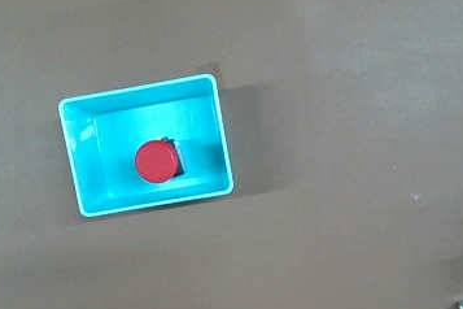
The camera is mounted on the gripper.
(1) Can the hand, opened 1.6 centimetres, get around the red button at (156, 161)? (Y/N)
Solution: N.
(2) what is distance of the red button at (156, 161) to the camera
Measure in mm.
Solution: 450 millimetres.
